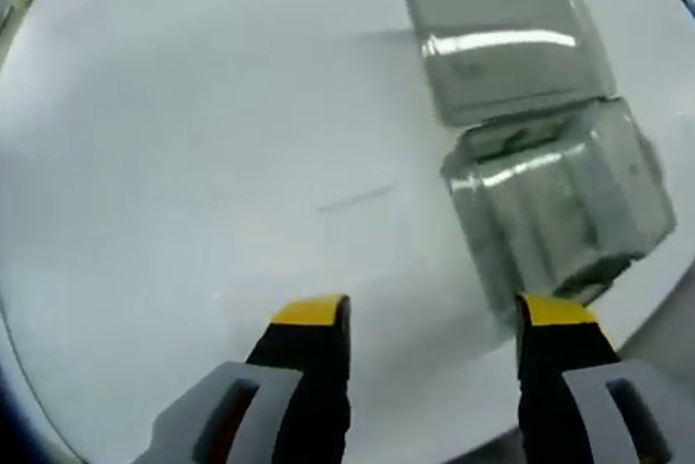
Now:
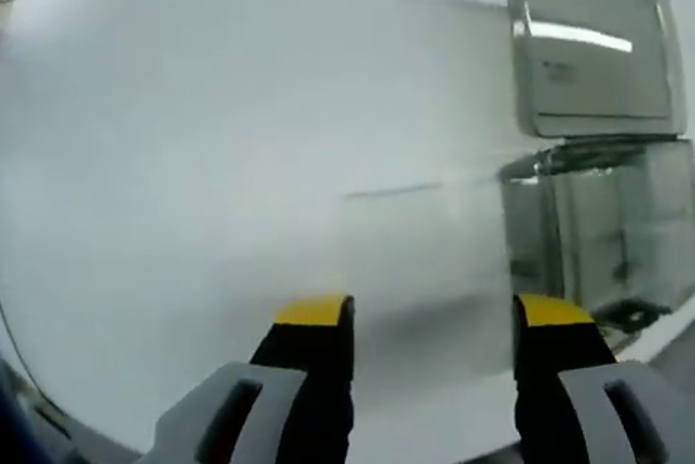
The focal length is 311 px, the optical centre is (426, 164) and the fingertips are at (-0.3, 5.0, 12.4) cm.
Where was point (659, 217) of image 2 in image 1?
[610, 176]
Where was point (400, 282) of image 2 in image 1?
[380, 277]
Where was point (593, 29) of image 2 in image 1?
[502, 29]
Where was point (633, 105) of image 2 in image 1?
[553, 82]
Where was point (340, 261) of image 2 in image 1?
[326, 270]
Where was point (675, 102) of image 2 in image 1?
[598, 70]
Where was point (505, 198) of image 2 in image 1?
[454, 186]
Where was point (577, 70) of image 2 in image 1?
[492, 67]
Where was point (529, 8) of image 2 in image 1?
[433, 29]
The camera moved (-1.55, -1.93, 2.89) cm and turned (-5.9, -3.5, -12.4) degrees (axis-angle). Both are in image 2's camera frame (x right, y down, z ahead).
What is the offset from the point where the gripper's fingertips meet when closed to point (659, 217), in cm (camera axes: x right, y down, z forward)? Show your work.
In image 1: (610, 176)
Lens distortion: too large to triangulate
Depth by eye ≈ 19.6 cm
Right of the camera ≈ 18.8 cm
Down from the camera ≈ 4.2 cm
Offset = (right, down, depth) - fingertips = (18.8, 4.2, 19.6) - (-0.3, 5.0, 12.4) = (19.1, -0.8, 7.2) cm
Between the fingers? no
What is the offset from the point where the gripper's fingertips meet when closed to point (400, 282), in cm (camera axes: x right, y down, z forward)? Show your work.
In image 1: (380, 277)
Lens distortion: small
Without the rotation = (380, 277) rotated by (5.9, 3.5, 12.4) degrees = (381, 231)
Parallax in y = 231 - 282 = -51 px
Pixels from centre = 231 - 164 = 67 px
Depth = (focal length · move down - pixels from centre · move ahead) / parallax = (311 · (-1.93) - 67 · 2.89) / (-51) = (-600.23 - 193.63) / (-51) = -793.86 / (-51) = 15.6 cm
Right of the camera ≈ -1.4 cm
Down from the camera ≈ 6.2 cm
Offset = (right, down, depth) - fingertips = (-1.4, 6.2, 15.6) - (-0.3, 5.0, 12.4) = (-1.1, 1.2, 3.2) cm
Between the fingers? no
